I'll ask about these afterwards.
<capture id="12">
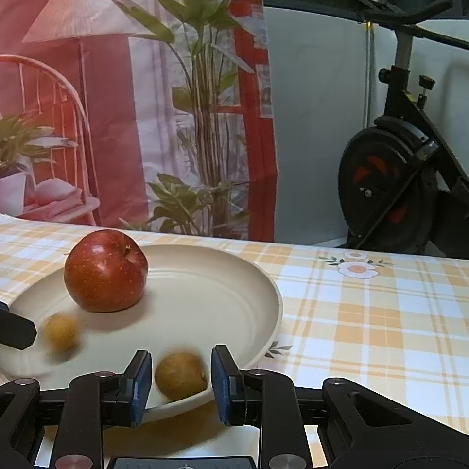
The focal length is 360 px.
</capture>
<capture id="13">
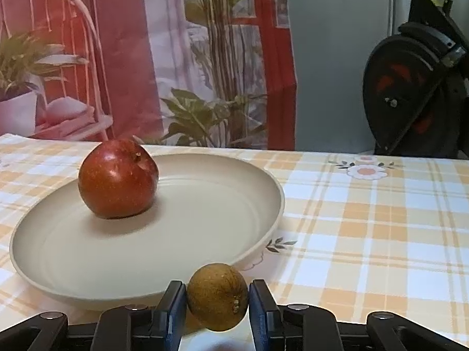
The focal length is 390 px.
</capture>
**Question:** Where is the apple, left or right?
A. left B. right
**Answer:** A.

